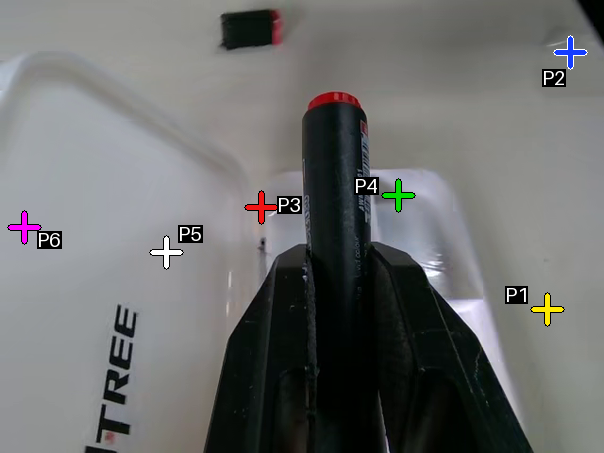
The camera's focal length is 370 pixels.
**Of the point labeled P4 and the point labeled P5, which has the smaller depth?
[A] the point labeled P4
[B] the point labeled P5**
B

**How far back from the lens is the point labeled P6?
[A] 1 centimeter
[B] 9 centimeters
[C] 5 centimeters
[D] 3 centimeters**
B

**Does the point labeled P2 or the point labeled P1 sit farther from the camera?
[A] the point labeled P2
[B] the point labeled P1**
A

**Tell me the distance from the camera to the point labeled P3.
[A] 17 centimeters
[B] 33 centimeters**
A

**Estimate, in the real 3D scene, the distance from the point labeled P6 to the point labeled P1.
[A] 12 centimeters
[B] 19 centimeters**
B

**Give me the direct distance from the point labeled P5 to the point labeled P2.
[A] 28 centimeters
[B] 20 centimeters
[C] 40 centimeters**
A

